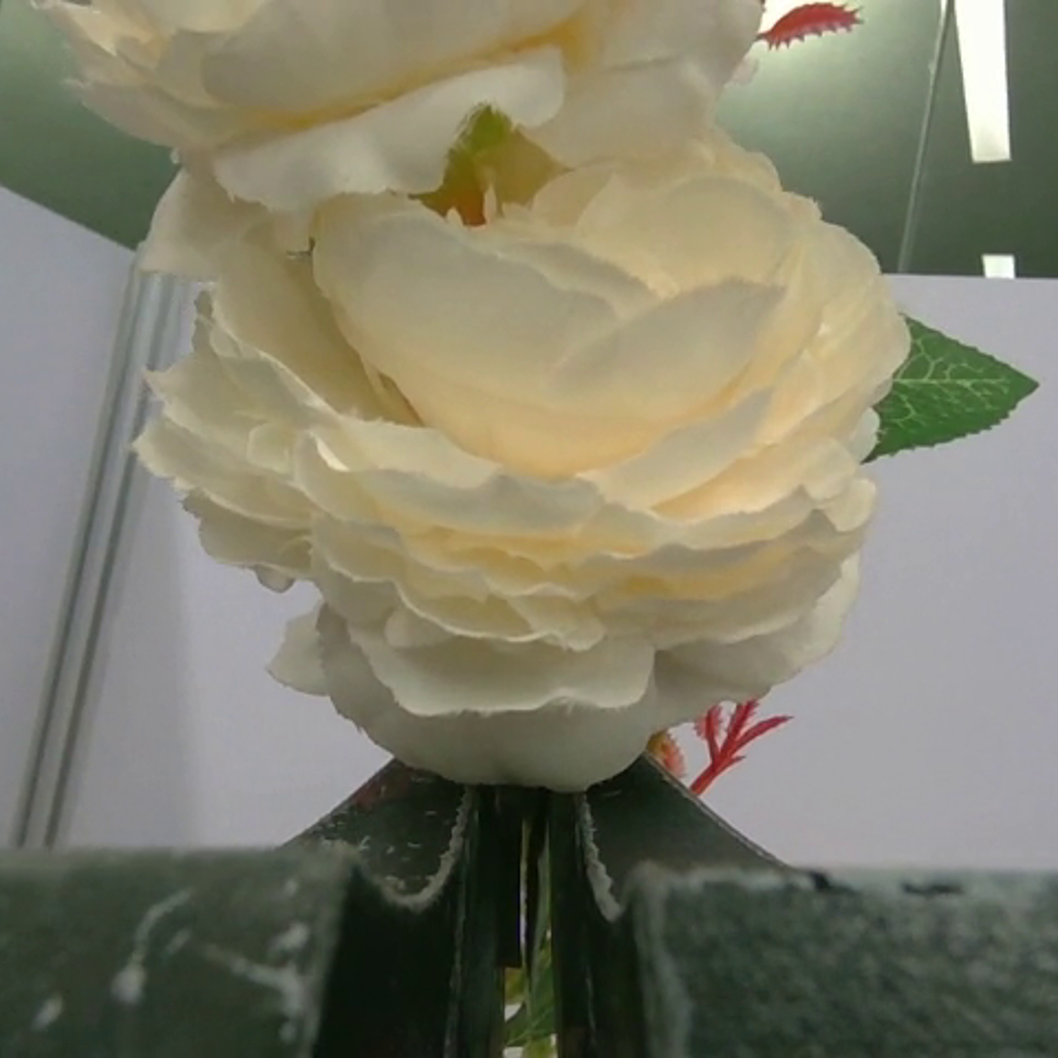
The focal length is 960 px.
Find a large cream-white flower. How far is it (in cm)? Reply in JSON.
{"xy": [510, 428], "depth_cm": 8.4}
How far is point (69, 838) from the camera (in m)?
0.772
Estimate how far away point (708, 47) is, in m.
0.082
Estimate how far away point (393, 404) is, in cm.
8.8
